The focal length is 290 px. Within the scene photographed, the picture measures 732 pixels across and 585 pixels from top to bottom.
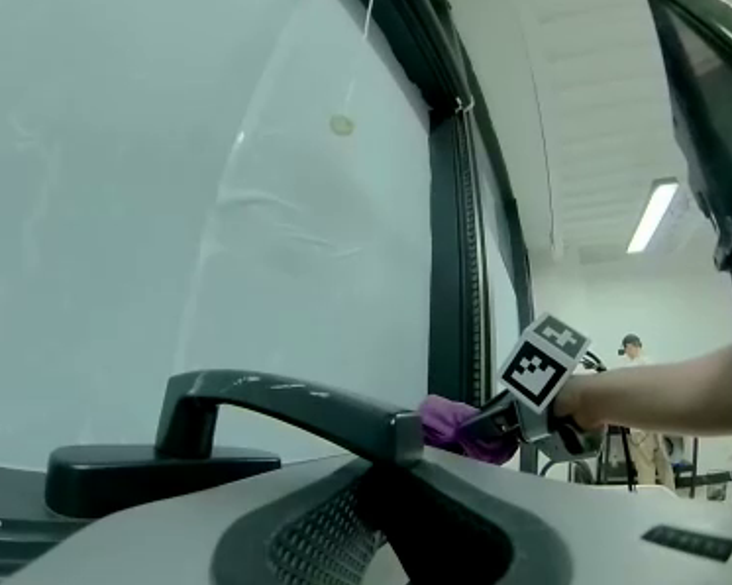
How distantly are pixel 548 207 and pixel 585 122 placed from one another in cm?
77.8

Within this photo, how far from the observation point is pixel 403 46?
0.535 metres

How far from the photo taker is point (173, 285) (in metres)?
0.166

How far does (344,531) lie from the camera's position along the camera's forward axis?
7.6cm

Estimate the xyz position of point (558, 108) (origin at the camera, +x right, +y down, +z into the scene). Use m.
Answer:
(1.368, -1.347, 1.727)

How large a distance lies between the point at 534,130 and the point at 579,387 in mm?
2062

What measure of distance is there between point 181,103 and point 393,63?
54.1 cm

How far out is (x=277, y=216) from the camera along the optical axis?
0.247 meters

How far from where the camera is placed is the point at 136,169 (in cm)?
15.0

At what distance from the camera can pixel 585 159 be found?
2146 millimetres

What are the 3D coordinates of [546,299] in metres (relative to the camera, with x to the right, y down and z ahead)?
(2.019, 0.060, 2.997)

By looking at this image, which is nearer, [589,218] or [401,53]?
[401,53]

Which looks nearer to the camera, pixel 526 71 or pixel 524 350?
pixel 524 350

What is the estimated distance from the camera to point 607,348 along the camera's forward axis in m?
2.586

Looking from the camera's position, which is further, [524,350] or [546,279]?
[546,279]

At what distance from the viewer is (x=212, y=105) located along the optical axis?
0.199 meters

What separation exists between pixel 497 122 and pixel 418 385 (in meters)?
1.933

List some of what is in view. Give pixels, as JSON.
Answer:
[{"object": "window handle", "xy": [273, 401]}]
